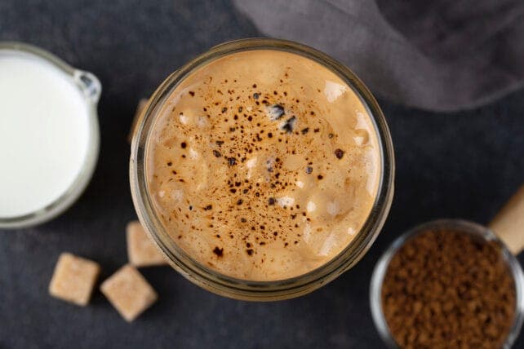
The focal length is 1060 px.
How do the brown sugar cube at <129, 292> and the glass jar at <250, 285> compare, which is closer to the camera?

The glass jar

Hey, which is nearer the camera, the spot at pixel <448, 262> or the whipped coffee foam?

The whipped coffee foam

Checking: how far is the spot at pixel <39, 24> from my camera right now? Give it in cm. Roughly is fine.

42 cm

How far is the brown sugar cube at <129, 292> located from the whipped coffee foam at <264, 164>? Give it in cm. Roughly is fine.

11 cm

